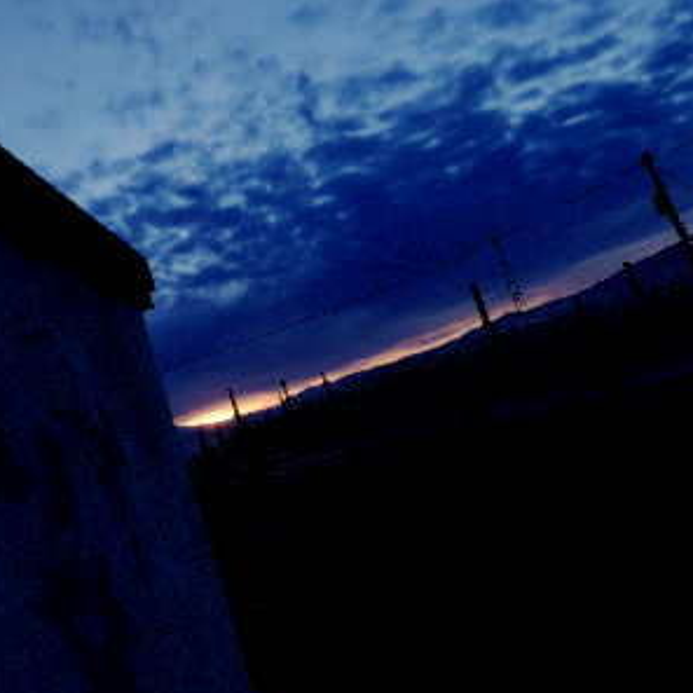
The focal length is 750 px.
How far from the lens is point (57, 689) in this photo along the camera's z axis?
166cm

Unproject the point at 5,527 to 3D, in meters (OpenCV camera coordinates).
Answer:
(-0.77, 0.40, 1.63)

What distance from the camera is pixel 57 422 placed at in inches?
83.1

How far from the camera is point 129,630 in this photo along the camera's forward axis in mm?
2208

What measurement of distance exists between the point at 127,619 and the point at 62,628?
1.53ft

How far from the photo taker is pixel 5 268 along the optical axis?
206cm

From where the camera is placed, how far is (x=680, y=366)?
4933cm

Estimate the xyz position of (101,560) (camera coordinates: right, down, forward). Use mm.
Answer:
(-715, 612, 2147)

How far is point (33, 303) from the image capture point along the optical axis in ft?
7.22

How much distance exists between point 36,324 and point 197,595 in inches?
56.4

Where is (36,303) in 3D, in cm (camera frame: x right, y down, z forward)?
(-97, -14, 222)

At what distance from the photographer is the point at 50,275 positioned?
7.96 ft

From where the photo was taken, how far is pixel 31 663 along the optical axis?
1.58 meters

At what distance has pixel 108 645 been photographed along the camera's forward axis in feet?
6.64
